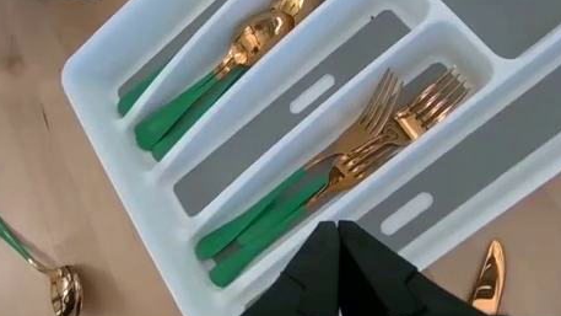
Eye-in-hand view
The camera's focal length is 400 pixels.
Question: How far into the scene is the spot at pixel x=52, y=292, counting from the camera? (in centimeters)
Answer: Approximately 36.3 centimeters

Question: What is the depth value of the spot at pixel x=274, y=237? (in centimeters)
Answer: Approximately 30.9 centimeters

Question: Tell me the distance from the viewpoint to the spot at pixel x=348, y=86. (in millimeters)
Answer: Approximately 285 millimeters

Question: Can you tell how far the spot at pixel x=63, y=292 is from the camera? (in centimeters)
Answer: Approximately 35.5 centimeters

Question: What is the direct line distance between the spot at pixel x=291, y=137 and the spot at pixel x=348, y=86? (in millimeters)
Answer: Approximately 55 millimeters

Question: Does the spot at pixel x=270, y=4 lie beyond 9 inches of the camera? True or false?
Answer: True

